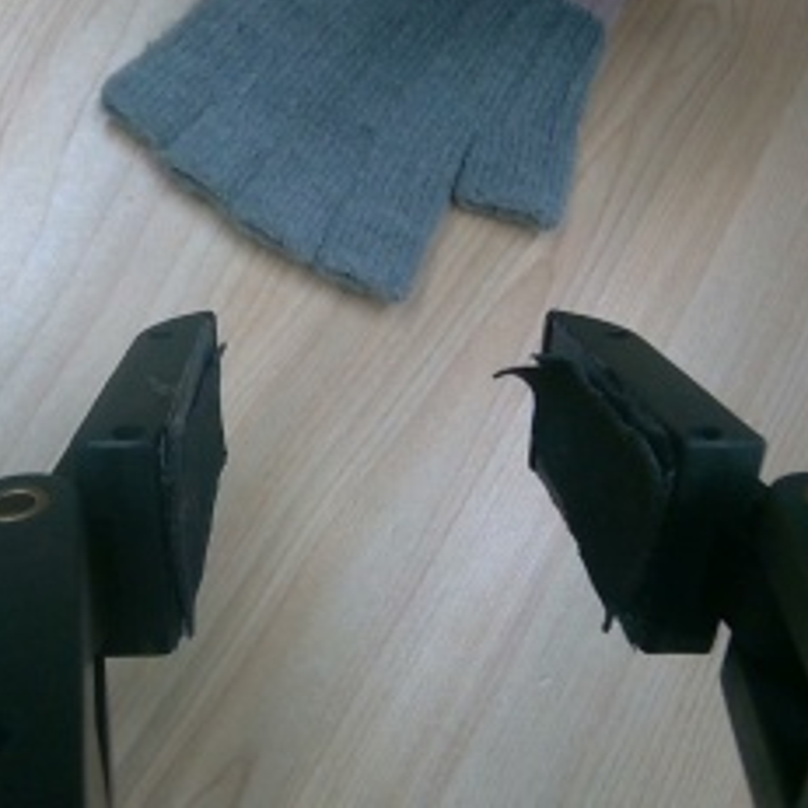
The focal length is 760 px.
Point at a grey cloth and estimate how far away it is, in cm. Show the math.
Location: (351, 96)
Opposite edges: (138, 134), (575, 134)
Apparent span = 575 - 138 = 437 px
True span ~ 11.6 cm
Depth = focal length * true span / apparent span = 760 * 11.6 / 437 = 20.2 cm
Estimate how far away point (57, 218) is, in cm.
18.7
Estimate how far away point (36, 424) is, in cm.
17.4
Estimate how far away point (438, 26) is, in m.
0.20
